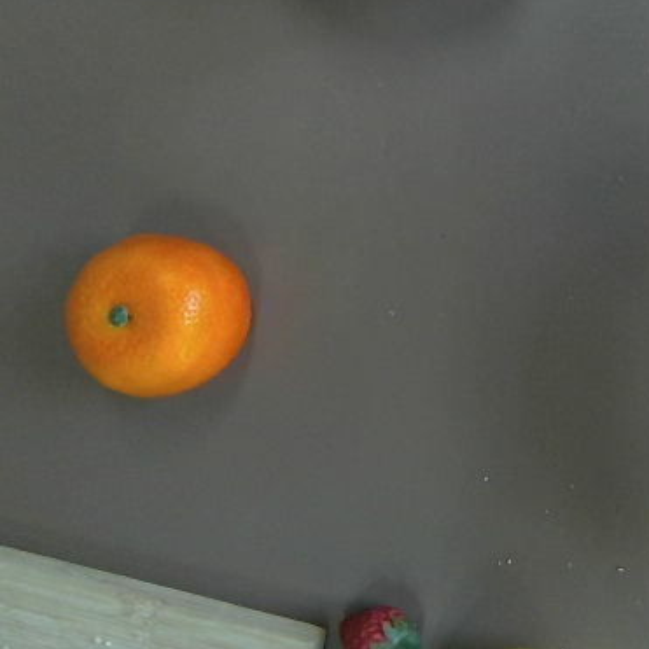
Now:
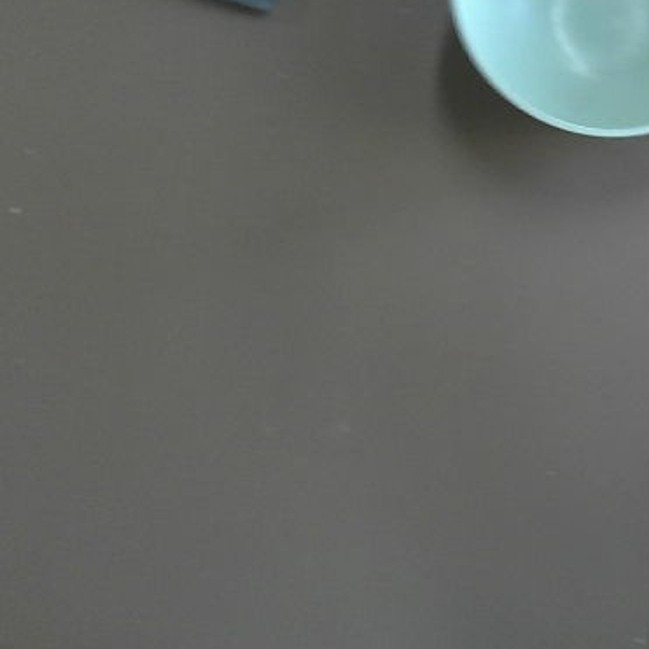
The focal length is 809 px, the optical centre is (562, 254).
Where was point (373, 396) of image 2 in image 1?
[218, 242]
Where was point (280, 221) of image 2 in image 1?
[129, 78]
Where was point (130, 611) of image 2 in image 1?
[0, 456]
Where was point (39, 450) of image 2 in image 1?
out of view
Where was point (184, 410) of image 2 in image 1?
[45, 262]
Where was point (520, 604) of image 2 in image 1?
[362, 442]
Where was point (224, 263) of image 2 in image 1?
[79, 121]
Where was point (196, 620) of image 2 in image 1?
[60, 463]
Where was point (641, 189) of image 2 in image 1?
[469, 28]
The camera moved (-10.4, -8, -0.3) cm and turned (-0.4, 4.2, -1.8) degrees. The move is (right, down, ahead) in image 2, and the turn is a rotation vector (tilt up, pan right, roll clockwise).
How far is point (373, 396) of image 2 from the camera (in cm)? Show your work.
In image 1: (218, 242)
Lens distortion: small
With the camera's turn undone = (218, 242) rotated by (0.4, -4.2, 1.8) degrees = (146, 224)
Shift in x = 146 − 373 = -227 px
Pixels from centre = 146 − 562 = -416 px
Depth = (focal length × move right − pixels from centre × move ahead) ÷ shift = (809 × (-10.4) − (-416) × (-0.3)) ÷ (-227) = (-8413.6 − 124.8) ÷ (-227) = -8538.4 ÷ (-227) = 37.6 cm
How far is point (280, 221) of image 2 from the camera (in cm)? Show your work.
In image 1: (129, 78)
Lens distortion: small
With the camera's turn undone = (129, 78) rotated by (0.4, -4.2, 1.8) degrees = (55, 49)
Shift in x = 55 − 280 = -225 px
Pixels from centre = 55 − 562 = -507 px
Depth = (focal length × move right − pixels from centre × move ahead) ÷ shift = (809 × (-10.4) − (-507) × (-0.3)) ÷ (-225) = (-8413.6 − 152.1) ÷ (-225) = -8565.7 ÷ (-225) = 38.1 cm
